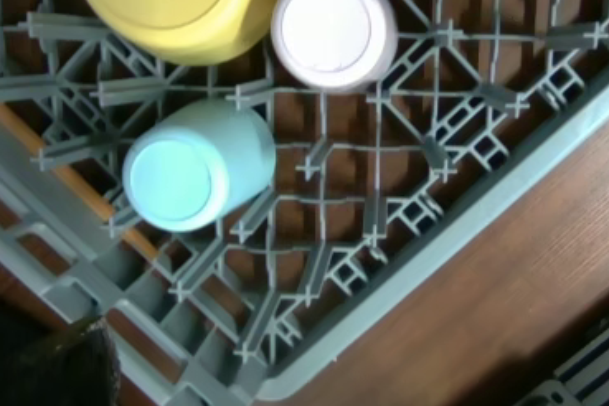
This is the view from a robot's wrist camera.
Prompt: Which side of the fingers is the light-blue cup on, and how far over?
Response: left: 8.9 centimeters

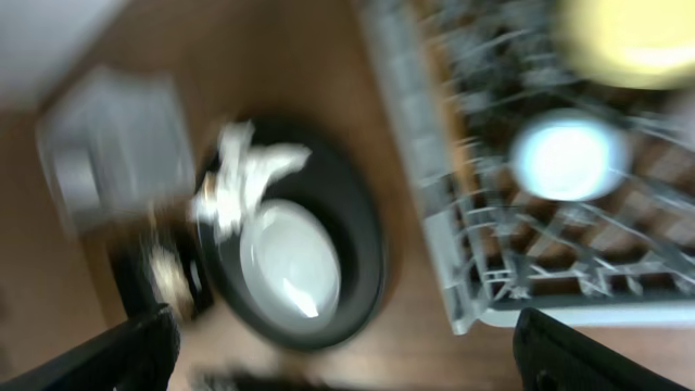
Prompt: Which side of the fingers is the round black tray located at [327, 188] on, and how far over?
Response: left: 2.5 centimeters

